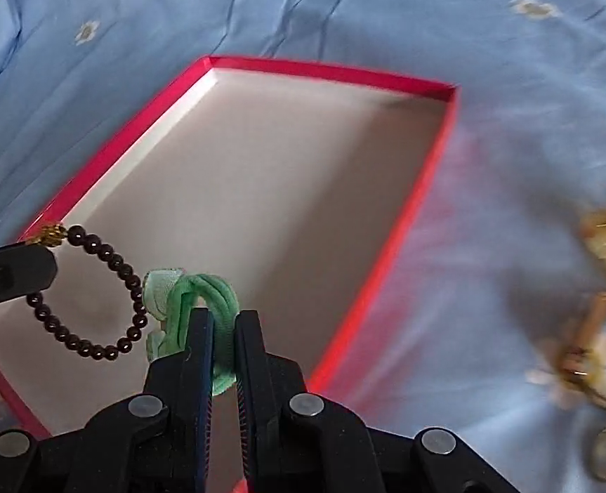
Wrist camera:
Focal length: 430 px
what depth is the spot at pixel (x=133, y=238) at around 0.261 m
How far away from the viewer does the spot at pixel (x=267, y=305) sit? around 0.215 m
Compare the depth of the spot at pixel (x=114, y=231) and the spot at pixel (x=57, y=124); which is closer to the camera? the spot at pixel (x=114, y=231)
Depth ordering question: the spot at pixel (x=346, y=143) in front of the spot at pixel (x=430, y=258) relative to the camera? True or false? false
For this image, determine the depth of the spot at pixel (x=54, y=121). around 0.408 m
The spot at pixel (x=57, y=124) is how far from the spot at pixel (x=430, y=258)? around 0.403 m
